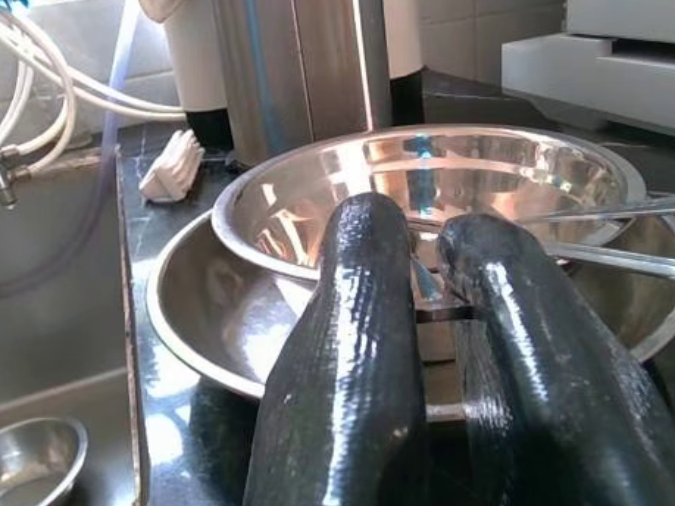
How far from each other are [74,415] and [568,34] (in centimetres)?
57.6

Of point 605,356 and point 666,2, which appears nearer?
point 605,356

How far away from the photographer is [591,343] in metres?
0.065

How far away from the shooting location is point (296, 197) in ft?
0.790

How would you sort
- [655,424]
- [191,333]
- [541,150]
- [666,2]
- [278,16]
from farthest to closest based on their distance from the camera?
[666,2]
[278,16]
[541,150]
[191,333]
[655,424]

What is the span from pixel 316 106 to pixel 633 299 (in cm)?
23.4

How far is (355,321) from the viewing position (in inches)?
2.57

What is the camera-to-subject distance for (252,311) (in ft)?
0.750

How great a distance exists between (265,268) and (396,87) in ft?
1.176

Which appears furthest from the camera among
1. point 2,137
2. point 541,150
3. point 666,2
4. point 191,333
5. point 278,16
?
point 2,137

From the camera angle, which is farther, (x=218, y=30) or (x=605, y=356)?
(x=218, y=30)

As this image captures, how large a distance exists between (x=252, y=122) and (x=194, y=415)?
8.87 inches

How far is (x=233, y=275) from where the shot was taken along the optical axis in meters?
0.235

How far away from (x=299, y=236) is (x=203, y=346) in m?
0.067

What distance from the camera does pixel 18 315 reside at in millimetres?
549

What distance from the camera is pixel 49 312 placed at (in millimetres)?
558

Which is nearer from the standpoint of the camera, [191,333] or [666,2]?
[191,333]

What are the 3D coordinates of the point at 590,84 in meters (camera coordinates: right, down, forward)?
(0.221, -0.148, 0.503)

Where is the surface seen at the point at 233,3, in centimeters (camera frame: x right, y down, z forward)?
(-6.3, -15.1, 34.4)

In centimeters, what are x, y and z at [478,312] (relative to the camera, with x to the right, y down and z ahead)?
(1.8, 0.8, 7.7)

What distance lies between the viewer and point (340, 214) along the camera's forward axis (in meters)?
0.094

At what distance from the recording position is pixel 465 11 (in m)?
0.665

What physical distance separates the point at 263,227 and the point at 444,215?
76 mm
